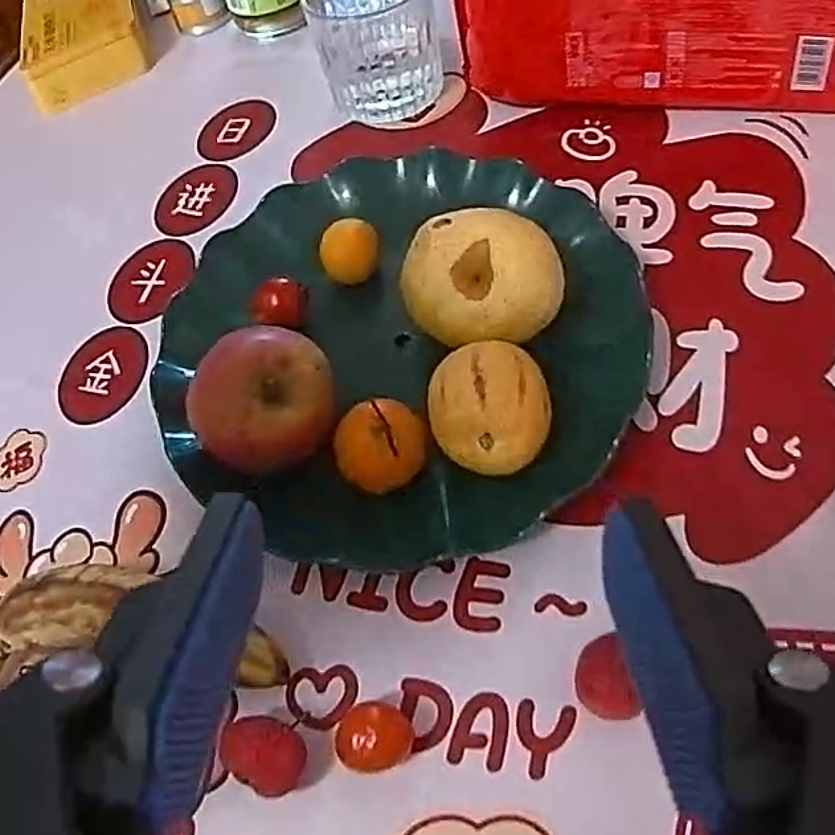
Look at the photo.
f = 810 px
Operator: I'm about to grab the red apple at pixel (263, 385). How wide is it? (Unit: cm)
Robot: Roughly 6.3 centimeters.
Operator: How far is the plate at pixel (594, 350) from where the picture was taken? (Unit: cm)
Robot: Roughly 36.5 centimeters.
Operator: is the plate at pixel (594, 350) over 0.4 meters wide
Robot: No.
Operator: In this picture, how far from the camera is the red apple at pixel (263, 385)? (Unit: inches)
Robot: Roughly 13.1 inches.
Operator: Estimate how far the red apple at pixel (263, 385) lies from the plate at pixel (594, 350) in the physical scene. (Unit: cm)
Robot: Roughly 14.9 centimeters.
